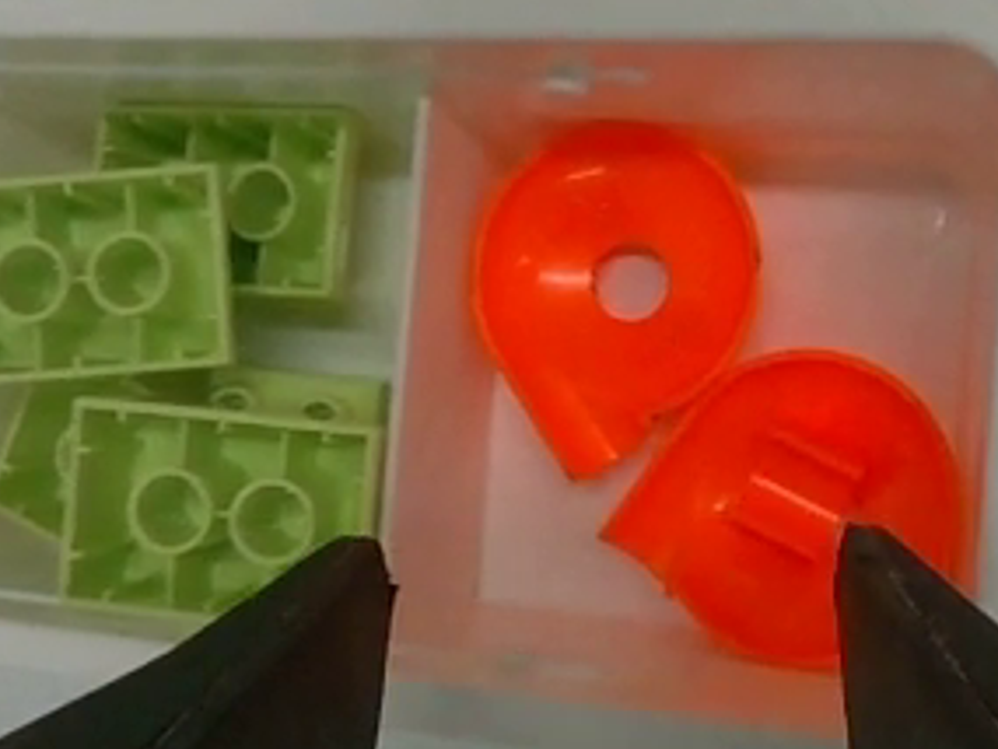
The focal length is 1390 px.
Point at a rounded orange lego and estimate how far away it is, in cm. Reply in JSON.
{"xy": [618, 190], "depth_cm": 21.9}
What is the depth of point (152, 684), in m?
0.101
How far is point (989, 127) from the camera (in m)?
0.176
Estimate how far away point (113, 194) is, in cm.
21.5
